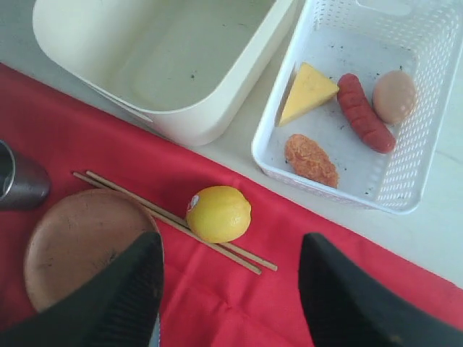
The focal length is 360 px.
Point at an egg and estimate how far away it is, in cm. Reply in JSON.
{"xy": [394, 92], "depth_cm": 36.8}
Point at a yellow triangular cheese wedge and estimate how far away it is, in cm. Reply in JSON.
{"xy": [312, 90], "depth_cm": 37.8}
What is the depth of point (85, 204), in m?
0.39
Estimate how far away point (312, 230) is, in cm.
37.3
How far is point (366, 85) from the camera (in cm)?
40.8
